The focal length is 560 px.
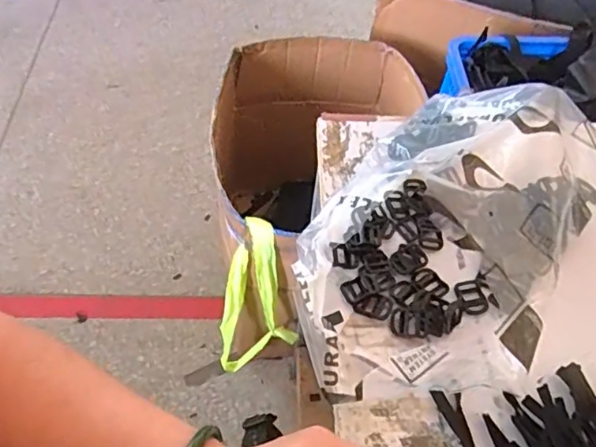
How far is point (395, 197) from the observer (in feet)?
2.024

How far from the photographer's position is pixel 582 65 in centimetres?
98.8

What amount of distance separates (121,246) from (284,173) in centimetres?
45.7

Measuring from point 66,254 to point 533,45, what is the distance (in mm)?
1143

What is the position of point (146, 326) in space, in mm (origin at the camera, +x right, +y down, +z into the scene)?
(-349, 237, 1292)

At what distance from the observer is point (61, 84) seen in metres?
1.700

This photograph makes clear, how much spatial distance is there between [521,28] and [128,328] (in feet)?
3.484

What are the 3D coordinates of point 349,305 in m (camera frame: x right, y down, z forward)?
(0.050, 0.079, 0.539)

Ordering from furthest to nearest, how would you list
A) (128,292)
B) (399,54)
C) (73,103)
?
(73,103)
(128,292)
(399,54)

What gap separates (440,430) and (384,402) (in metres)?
0.052

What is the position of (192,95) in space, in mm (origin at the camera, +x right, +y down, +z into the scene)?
(-330, -398, 1749)

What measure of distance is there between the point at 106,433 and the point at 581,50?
3.371ft

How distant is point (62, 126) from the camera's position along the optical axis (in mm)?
1586

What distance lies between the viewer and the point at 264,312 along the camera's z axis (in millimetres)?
1015

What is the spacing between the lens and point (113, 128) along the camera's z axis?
1.593 metres

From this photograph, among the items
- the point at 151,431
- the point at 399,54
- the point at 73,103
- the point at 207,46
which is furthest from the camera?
the point at 207,46

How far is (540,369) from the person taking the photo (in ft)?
1.650

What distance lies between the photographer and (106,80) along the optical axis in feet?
5.610

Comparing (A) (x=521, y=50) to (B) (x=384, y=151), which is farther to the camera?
(A) (x=521, y=50)

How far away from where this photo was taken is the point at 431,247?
585 millimetres

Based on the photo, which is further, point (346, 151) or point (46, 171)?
point (46, 171)

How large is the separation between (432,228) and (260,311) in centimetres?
51.3

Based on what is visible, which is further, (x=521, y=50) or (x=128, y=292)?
(x=128, y=292)
